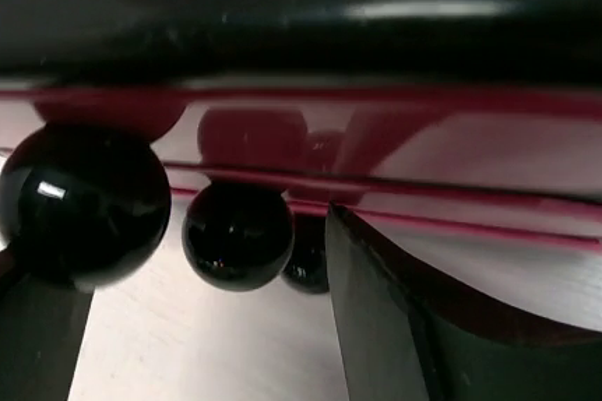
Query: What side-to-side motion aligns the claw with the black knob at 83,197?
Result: Best guess: 1.9cm to the left.
